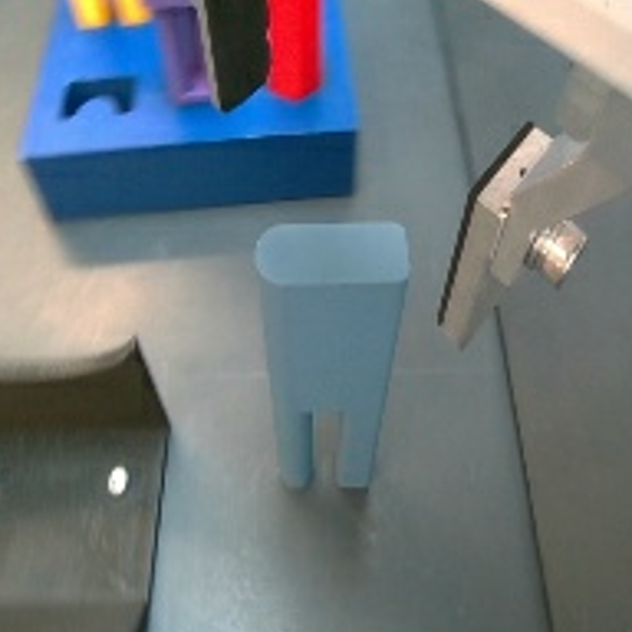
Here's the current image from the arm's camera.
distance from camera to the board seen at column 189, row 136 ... 34.3cm
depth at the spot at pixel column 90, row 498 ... 28.6cm
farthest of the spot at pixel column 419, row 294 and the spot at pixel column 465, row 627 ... the spot at pixel column 419, row 294
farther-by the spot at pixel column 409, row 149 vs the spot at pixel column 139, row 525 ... 12.8cm
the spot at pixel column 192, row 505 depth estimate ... 29.2cm
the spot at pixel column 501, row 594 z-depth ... 27.4cm
